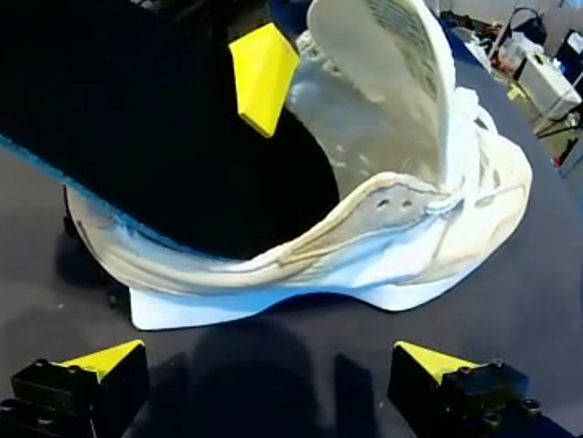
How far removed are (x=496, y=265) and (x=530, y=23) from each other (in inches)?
102.72

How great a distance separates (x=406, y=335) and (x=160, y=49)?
0.196 metres

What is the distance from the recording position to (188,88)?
0.096 metres

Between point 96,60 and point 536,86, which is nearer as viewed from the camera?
point 96,60

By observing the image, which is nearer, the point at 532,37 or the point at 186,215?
the point at 186,215

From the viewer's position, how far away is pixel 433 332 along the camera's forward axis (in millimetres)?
197

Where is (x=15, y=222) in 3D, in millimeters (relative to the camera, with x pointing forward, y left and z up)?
(200, 211, -3)

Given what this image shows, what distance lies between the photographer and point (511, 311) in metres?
0.209

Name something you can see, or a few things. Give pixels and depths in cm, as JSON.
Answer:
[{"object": "shoe", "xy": [404, 202], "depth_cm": 12.3}]

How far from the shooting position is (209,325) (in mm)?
185

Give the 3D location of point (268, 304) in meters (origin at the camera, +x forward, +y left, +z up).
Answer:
(0.185, 0.012, -0.047)

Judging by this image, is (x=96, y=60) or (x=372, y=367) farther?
(x=372, y=367)

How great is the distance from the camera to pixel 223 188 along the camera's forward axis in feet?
0.358

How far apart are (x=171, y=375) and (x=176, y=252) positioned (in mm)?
92

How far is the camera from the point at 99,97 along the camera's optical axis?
70mm

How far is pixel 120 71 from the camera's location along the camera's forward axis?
0.075 metres

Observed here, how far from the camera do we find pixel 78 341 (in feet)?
0.550

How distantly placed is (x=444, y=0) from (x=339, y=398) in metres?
2.632
